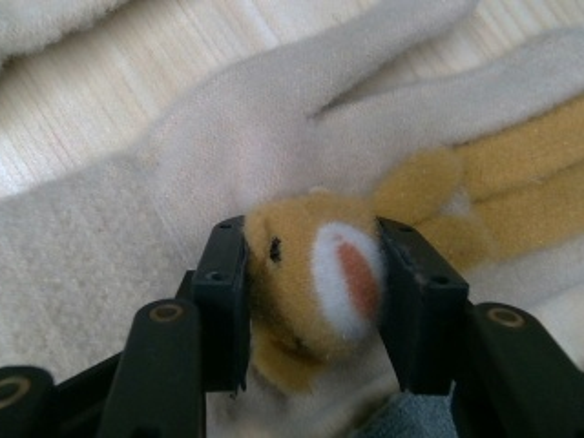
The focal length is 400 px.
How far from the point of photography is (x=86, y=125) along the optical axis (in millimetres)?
110

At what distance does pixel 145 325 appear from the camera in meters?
0.060

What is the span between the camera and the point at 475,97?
0.123 metres

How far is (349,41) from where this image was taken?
0.121 m

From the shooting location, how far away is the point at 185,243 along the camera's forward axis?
0.110 meters

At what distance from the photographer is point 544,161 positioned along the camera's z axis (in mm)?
120

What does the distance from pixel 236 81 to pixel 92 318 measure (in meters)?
0.078

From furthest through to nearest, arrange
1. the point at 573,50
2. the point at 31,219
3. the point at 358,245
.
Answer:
the point at 573,50, the point at 31,219, the point at 358,245

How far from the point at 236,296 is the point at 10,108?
0.306 feet

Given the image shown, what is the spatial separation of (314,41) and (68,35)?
2.86 inches

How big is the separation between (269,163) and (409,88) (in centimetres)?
5.3

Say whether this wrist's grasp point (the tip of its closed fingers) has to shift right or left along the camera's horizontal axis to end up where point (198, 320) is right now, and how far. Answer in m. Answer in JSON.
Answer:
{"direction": "left", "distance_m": 0.018}

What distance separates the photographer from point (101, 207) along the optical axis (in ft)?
0.355

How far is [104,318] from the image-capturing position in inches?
4.14

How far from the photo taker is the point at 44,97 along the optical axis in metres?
0.110

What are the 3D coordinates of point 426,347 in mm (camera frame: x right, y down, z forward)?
(23, 22, 68)

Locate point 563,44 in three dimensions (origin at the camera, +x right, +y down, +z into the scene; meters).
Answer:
(0.085, -0.055, 0.128)

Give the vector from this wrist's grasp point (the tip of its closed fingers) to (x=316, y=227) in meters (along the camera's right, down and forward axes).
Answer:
(0.002, -0.007, -0.036)

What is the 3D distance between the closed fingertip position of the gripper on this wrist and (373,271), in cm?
3.8

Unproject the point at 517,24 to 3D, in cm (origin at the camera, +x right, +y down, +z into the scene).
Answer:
(7.0, -6.1, 12.7)

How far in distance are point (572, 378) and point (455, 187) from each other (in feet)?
0.217

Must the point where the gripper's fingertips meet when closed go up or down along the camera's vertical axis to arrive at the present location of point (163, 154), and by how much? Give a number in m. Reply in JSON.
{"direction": "up", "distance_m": 0.027}

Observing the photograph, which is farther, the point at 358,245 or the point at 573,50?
the point at 573,50

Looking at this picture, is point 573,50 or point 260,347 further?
point 573,50

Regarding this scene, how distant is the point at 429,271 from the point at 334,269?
0.016 meters

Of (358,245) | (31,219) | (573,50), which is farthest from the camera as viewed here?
(573,50)
